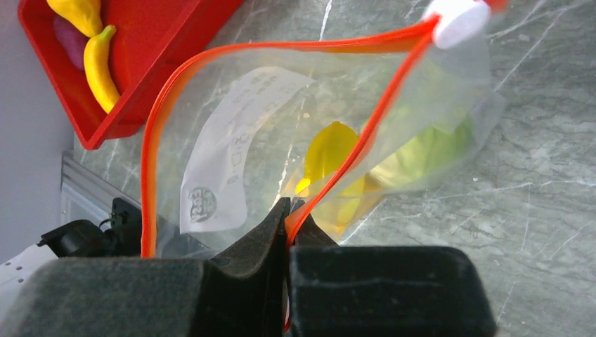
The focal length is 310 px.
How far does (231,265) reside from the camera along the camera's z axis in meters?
0.040

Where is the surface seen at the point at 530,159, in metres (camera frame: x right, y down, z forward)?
(0.213, -0.008, 0.283)

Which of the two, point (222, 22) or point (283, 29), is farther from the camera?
point (222, 22)

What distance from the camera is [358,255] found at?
3.4cm

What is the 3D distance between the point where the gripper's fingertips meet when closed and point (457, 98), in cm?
23.9

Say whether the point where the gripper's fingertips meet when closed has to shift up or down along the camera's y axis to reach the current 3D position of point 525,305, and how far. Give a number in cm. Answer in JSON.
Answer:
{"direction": "down", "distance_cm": 11.9}

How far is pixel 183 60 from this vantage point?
43.0 centimetres

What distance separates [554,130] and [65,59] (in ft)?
2.305

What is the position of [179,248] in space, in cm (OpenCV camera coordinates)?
(-21.1, 13.8, 51.7)

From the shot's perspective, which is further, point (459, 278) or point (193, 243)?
point (193, 243)

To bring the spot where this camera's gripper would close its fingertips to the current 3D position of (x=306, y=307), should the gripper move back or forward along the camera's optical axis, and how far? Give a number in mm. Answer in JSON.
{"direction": "back", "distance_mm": 118}

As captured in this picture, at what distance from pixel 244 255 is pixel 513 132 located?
0.991ft

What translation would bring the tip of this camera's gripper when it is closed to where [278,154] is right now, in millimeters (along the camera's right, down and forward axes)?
(-28, -35, 263)

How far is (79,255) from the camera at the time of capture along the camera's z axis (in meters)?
0.428

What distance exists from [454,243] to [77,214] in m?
0.745

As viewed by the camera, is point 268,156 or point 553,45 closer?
point 553,45

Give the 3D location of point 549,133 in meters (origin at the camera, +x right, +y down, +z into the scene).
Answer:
(0.224, -0.030, 0.274)

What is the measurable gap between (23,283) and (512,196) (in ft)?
1.876

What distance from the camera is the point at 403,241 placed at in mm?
348

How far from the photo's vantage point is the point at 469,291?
3.1cm

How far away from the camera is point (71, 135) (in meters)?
0.661

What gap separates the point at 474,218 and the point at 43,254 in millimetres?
544

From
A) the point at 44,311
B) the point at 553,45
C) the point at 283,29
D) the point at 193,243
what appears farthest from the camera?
the point at 193,243

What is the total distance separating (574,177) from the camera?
0.270 meters

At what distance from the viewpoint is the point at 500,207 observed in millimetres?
299

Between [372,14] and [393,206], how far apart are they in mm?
214

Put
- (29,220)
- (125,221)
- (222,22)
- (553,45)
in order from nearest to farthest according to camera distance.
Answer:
(553,45), (222,22), (125,221), (29,220)
